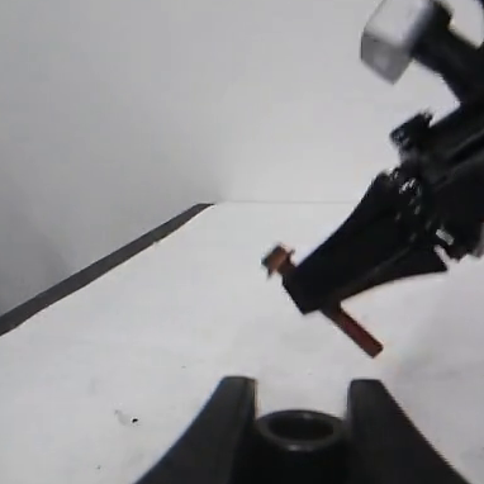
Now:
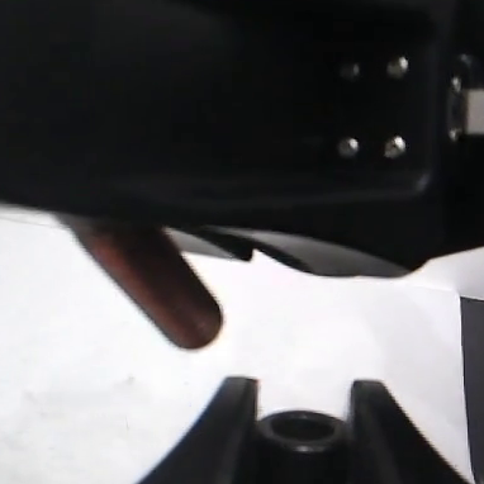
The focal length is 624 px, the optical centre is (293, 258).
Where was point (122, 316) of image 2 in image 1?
hidden
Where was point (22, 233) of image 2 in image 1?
[250, 209]
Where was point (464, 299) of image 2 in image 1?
out of view
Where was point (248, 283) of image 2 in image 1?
hidden
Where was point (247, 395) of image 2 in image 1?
on the gripper
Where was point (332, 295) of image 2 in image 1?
out of view
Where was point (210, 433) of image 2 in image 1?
on the gripper
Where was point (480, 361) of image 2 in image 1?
out of view
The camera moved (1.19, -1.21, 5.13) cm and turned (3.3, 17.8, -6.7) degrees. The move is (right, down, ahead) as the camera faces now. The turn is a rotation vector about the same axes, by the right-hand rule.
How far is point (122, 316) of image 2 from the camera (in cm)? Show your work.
In image 1: hidden, so can't triangulate
Depth by eye ~ 58.8 cm
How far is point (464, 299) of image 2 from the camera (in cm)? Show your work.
In image 1: out of view, so can't triangulate
Depth by eye ~ 70.3 cm
